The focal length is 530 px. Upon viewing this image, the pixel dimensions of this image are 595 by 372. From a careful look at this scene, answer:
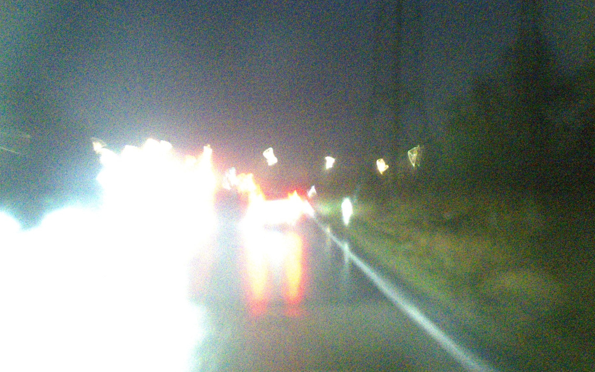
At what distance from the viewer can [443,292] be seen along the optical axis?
783 centimetres

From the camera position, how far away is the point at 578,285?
790 centimetres

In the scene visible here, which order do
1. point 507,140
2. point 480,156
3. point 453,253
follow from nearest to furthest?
point 453,253, point 507,140, point 480,156

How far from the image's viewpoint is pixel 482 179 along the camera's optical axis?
67.4 ft

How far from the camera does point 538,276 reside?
29.1ft

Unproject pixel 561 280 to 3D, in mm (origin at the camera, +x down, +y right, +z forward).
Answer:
(1485, 4373, 8721)

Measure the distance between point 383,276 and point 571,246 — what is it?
5.28 m

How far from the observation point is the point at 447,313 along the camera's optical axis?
6758 mm

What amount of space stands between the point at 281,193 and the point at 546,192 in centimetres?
838

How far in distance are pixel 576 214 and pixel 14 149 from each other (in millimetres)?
31121

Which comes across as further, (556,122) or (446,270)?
(556,122)

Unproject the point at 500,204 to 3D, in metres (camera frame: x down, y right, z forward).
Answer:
(0.60, 6.98, 18.08)

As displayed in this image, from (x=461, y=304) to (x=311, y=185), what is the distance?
1912 inches

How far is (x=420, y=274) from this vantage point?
947cm

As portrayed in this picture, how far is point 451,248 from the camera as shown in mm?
13065

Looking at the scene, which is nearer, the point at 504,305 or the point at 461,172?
the point at 504,305

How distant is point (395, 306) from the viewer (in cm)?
684

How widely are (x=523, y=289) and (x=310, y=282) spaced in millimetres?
3480

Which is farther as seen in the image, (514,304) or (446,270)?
(446,270)

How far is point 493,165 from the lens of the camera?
1839 centimetres

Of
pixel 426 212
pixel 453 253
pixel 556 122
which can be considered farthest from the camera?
pixel 426 212

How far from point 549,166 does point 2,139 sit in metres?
30.8

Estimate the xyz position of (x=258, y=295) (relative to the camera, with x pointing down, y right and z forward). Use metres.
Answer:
(1.48, -0.55, 7.45)
